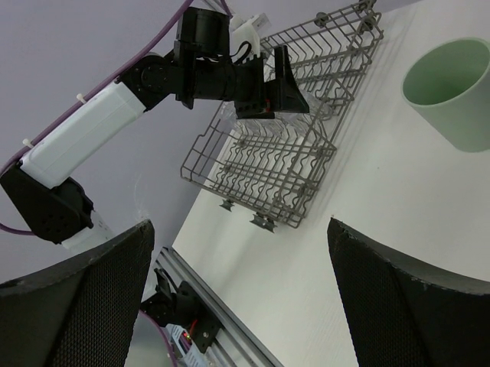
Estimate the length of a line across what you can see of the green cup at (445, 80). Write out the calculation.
Real size ≈ 11.0 cm
Edges: (445, 43), (445, 138)
Size in pixels = 138 - 43 = 95 px
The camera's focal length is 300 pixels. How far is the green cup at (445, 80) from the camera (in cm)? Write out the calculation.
Depth = focal length · real size / size in pixels = 300 · 11.0 / 95 = 34.7 cm
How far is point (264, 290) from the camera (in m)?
0.547
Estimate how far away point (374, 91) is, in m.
0.557
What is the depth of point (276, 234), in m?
0.586
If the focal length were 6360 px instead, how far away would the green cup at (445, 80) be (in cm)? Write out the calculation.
Depth = focal length · real size / size in pixels = 6360 · 11.0 / 95 = 736.4 cm
